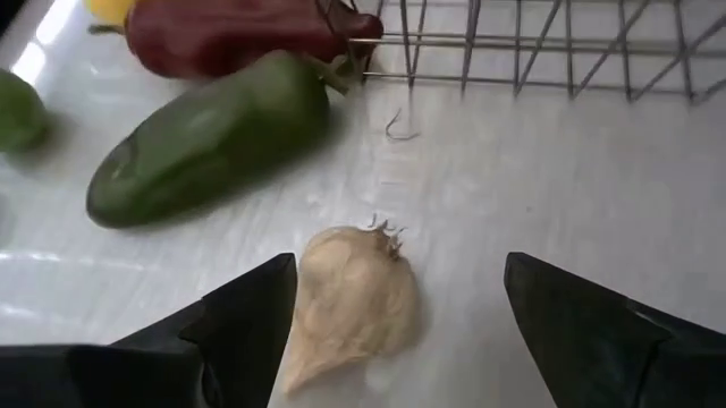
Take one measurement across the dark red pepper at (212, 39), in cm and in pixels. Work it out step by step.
Actual size ≈ 10.7 cm
Edges: (126, 39), (347, 39)
Apparent size = 347 − 126 = 221 px
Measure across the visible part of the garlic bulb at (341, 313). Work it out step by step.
Actual size ≈ 4.2 cm
Edges: (312, 238), (360, 361)
Apparent size = √((360 − 312)² + (361 − 238)²) = 132 px
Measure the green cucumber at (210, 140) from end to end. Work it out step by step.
Actual size ≈ 11.8 cm
Edges: (86, 206), (323, 82)
Apparent size = √((323 − 86)² + (206 − 82)²) = 267 px
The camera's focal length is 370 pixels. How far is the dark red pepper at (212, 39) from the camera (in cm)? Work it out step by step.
Depth = focal length × actual size ÷ apparent size = 370 × 10.7 ÷ 221 = 17.9 cm
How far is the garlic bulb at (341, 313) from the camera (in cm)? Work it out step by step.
Depth = focal length × actual size ÷ apparent size = 370 × 4.2 ÷ 132 = 11.8 cm
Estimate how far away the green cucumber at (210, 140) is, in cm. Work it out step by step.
Depth = focal length × actual size ÷ apparent size = 370 × 11.8 ÷ 267 = 16.4 cm
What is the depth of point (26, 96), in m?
0.191
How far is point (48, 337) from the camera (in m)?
0.163
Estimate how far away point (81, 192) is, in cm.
19.0
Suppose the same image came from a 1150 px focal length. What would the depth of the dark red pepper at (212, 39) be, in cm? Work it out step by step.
Depth = focal length × actual size ÷ apparent size = 1150 × 10.7 ÷ 221 = 55.7 cm
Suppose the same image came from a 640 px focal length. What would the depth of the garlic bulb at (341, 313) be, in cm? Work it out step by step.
Depth = focal length × actual size ÷ apparent size = 640 × 4.2 ÷ 132 = 20.4 cm
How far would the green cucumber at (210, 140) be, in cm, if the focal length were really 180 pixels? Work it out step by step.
Depth = focal length × actual size ÷ apparent size = 180 × 11.8 ÷ 267 = 8.0 cm
